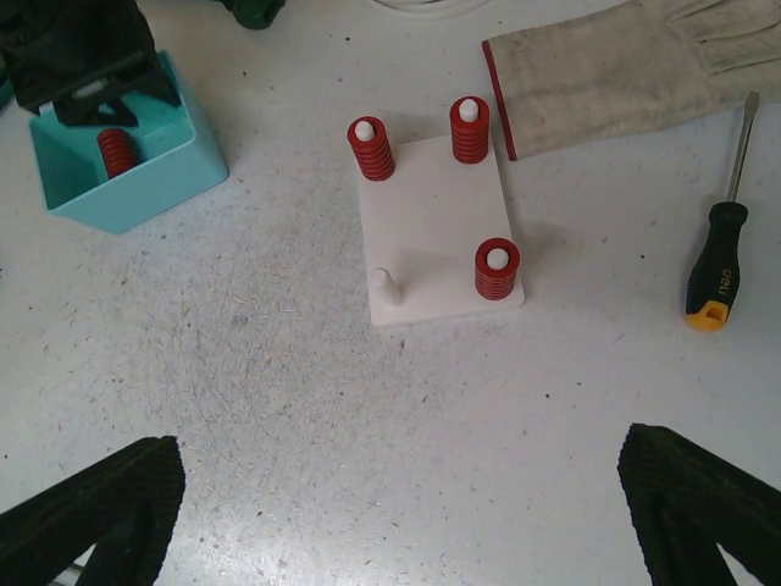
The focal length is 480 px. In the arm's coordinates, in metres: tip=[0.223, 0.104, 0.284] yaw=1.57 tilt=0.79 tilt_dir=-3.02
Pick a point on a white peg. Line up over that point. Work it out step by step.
White peg: pixel (383, 283)
Spot straight below the gripper: (444, 447)
Error right in the image: about -0.035 m
Error up in the image: about 0.108 m
Image right, in the arm's axes = (cos(yaw), sin(yaw)) = (cos(1.57), sin(1.57)) = (0.001, 1.000)
Image up, in the arm's axes = (-sin(yaw), cos(yaw)) = (-1.000, 0.001)
Move = error right * image right + error up * image up = -0.035 * (0.001, 1.000) + 0.108 * (-1.000, 0.001) = (-0.108, -0.035) m
Target = tip + move = (0.223, 0.104) + (-0.108, -0.035) = (0.115, 0.069) m
Distance to move = sqrt((-0.108)^2 + (-0.035)^2) = 0.114 m
Lined up before the move (within 0.02 m)? 0.114 >= 0.02, so no
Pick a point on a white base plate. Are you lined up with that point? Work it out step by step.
White base plate: pixel (427, 219)
Spot straight below the gripper: (444, 447)
Error right in the image: about -0.006 m
Error up in the image: about 0.181 m
Image right, in the arm's axes = (cos(yaw), sin(yaw)) = (cos(1.57), sin(1.57)) = (0.001, 1.000)
Image up, in the arm's axes = (-sin(yaw), cos(yaw)) = (-1.000, 0.001)
Move = error right * image right + error up * image up = -0.006 * (0.001, 1.000) + 0.181 * (-1.000, 0.001) = (-0.181, -0.006) m
Target = tip + move = (0.223, 0.104) + (-0.181, -0.006) = (0.042, 0.098) m
Distance to move = sqrt((-0.181)^2 + (-0.006)^2) = 0.181 m
Lined up (within 0.02 m)? 0.181 >= 0.02, so no
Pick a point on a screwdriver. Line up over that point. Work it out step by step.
Screwdriver: pixel (714, 281)
Spot straight below the gripper: (444, 447)
Error right in the image: about 0.195 m
Error up in the image: about 0.110 m
Image right, in the arm's axes = (cos(yaw), sin(yaw)) = (cos(1.57), sin(1.57)) = (0.001, 1.000)
Image up, in the arm's axes = (-sin(yaw), cos(yaw)) = (-1.000, 0.001)
Move = error right * image right + error up * image up = 0.195 * (0.001, 1.000) + 0.110 * (-1.000, 0.001) = (-0.110, 0.195) m
Target = tip + move = (0.223, 0.104) + (-0.110, 0.195) = (0.113, 0.299) m
Distance to move = sqrt((-0.110)^2 + 0.195^2) = 0.224 m
Lined up before the move (within 0.02 m)? 0.224 >= 0.02, so no
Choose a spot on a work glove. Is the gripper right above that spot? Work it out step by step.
Work glove: pixel (641, 66)
Spot straight below the gripper: (444, 447)
Error right in the image: about 0.177 m
Error up in the image: about 0.301 m
Image right, in the arm's axes = (cos(yaw), sin(yaw)) = (cos(1.57), sin(1.57)) = (0.001, 1.000)
Image up, in the arm's axes = (-sin(yaw), cos(yaw)) = (-1.000, 0.001)
Move = error right * image right + error up * image up = 0.177 * (0.001, 1.000) + 0.301 * (-1.000, 0.001) = (-0.301, 0.177) m
Target = tip + move = (0.223, 0.104) + (-0.301, 0.177) = (-0.078, 0.281) m
Distance to move = sqrt((-0.301)^2 + 0.177^2) = 0.349 m
Lined up (within 0.02 m)? 0.349 >= 0.02, so no
